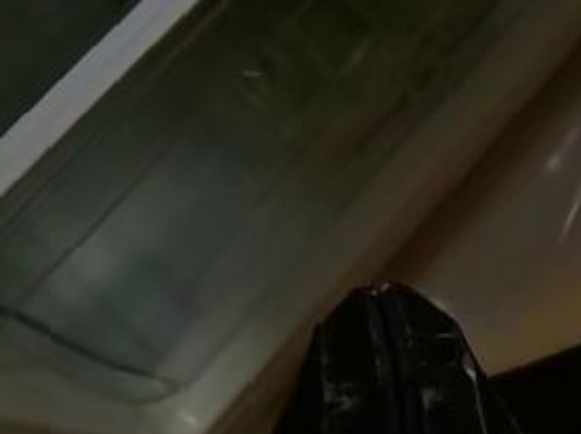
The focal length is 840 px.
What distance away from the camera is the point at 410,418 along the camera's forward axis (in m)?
0.08

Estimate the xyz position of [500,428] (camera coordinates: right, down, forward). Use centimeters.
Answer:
(1.9, 2.0, 7.7)

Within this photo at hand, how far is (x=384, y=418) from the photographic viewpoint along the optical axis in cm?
7.9

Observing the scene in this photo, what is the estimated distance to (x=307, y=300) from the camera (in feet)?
1.57

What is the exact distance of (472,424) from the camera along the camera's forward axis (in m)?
0.08

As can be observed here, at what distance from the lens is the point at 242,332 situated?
47.0cm

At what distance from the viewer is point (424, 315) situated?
9.0 cm

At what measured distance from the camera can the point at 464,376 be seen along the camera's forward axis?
0.08 m

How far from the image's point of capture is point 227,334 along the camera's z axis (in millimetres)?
469

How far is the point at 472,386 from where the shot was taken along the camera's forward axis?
0.265ft
